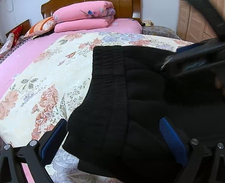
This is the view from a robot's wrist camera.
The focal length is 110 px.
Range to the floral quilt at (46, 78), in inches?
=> 10.8 inches from the camera.
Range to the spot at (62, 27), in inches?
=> 38.9 inches from the camera.
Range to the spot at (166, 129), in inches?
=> 3.5 inches from the camera.
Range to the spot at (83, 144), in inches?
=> 4.0 inches from the camera.
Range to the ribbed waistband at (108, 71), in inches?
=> 5.8 inches from the camera.
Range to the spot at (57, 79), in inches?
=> 10.5 inches from the camera.
